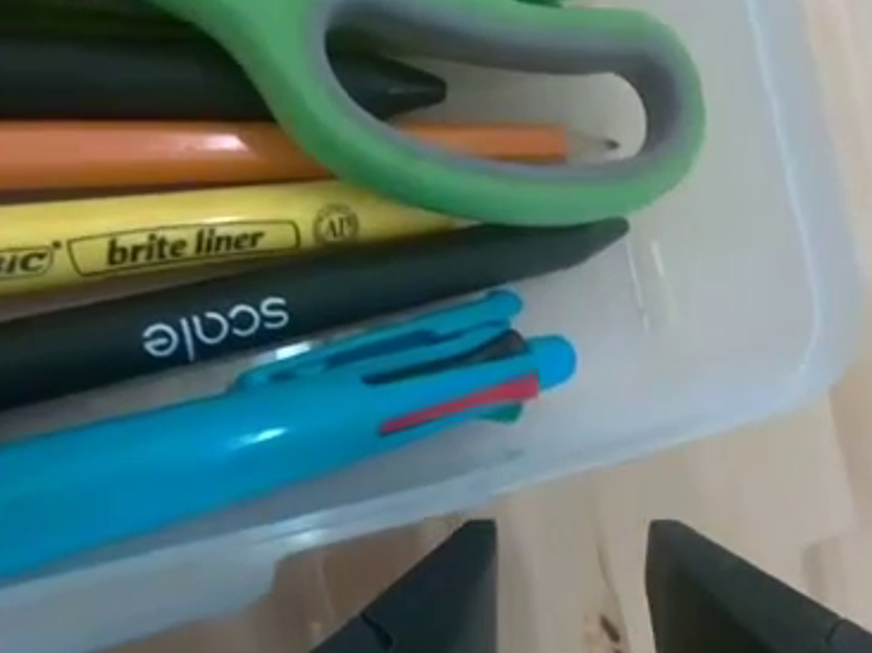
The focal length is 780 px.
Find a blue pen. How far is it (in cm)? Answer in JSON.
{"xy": [146, 461], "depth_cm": 8.7}
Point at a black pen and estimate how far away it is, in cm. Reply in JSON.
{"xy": [191, 330], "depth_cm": 9.7}
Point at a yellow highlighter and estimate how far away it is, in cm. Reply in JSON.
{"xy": [96, 253], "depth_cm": 9.1}
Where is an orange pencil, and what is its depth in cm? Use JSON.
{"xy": [22, 158], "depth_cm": 8.9}
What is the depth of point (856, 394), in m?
0.180
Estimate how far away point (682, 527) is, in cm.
10.3
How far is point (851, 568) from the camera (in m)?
0.173
